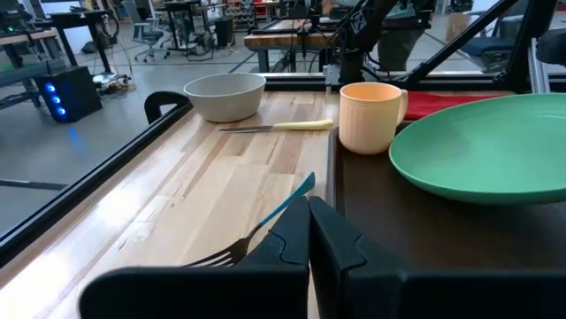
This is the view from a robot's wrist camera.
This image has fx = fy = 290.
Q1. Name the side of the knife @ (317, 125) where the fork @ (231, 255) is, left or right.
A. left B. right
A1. A. left

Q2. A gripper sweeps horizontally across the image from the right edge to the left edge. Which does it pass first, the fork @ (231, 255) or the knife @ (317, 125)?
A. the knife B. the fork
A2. A. the knife

